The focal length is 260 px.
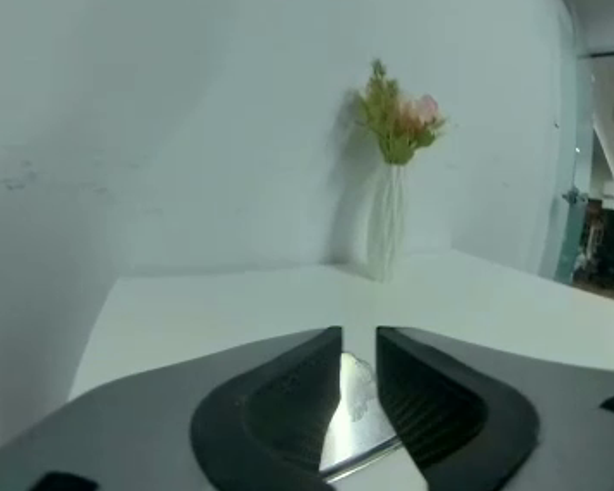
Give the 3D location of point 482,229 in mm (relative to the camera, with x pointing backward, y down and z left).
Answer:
(-772, -37, -600)

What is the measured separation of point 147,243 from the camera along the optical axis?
0.386m

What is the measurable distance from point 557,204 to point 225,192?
172.5cm

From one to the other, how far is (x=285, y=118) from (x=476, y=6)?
0.791 meters

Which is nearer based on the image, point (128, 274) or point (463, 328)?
point (463, 328)

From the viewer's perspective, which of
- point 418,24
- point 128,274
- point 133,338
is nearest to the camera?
point 133,338

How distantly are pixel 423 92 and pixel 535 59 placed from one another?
92.1 centimetres

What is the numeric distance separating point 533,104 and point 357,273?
115.7cm

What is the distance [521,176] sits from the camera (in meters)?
0.833

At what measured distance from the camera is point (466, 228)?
72.1cm

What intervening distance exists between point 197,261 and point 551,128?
165.4 cm

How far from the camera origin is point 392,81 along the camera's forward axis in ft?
1.248

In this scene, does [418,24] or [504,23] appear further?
[504,23]

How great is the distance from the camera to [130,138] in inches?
13.11

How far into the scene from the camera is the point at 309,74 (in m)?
0.404

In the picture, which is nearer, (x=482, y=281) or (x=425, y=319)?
(x=425, y=319)

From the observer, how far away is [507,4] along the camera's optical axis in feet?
1.823

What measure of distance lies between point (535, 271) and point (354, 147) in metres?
1.457

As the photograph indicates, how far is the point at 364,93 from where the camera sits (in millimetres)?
457

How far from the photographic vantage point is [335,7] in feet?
1.226

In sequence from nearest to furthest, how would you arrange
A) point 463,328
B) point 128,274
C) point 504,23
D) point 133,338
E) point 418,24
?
1. point 133,338
2. point 463,328
3. point 128,274
4. point 418,24
5. point 504,23

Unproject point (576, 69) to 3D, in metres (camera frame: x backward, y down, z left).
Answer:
(-0.865, -1.084, -1.707)

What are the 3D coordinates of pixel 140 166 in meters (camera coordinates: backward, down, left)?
(-0.351, -0.107, 0.248)
